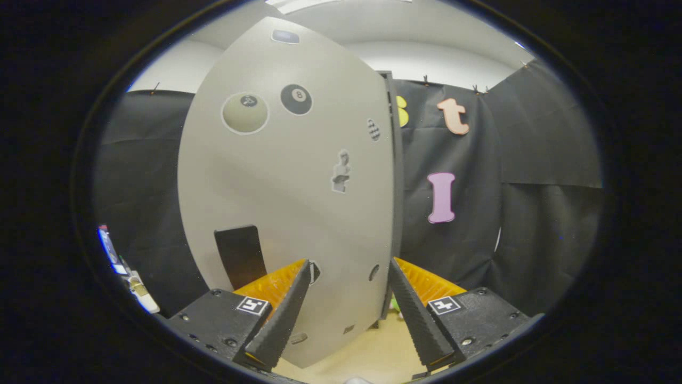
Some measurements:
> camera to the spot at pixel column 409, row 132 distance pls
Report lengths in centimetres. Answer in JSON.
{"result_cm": 81.5}
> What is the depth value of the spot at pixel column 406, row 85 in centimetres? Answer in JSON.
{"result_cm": 78.5}
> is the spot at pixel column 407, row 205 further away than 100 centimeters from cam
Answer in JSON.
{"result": false}
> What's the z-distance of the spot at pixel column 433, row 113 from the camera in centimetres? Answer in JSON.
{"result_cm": 76.3}
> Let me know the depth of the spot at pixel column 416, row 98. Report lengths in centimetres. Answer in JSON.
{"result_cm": 78.1}
